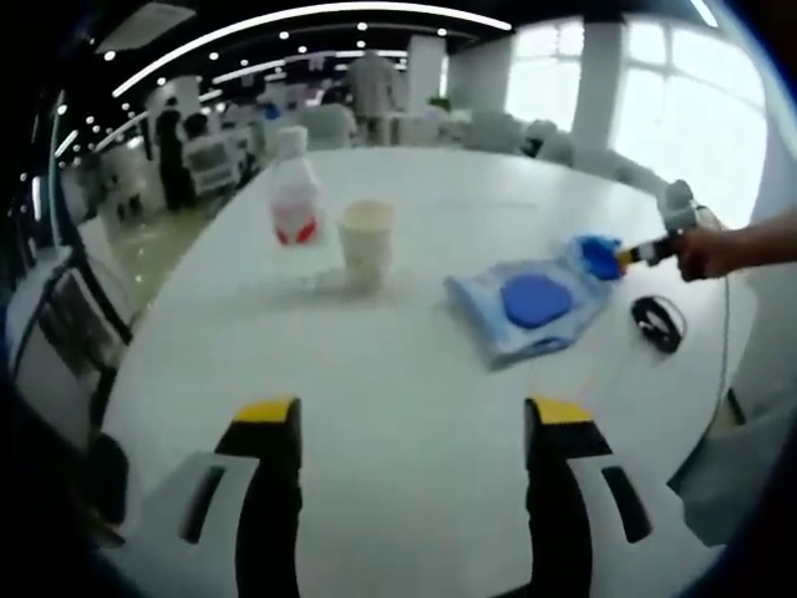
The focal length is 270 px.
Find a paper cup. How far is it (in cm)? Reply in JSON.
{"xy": [365, 243], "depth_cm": 25.4}
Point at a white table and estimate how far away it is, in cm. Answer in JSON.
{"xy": [410, 498], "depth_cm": 13.9}
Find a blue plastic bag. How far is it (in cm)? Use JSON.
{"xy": [599, 256], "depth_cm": 32.9}
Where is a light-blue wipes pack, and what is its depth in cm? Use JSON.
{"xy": [529, 307], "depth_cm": 27.1}
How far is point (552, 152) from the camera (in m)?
1.699
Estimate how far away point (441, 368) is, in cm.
22.4
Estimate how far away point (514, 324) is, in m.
0.258
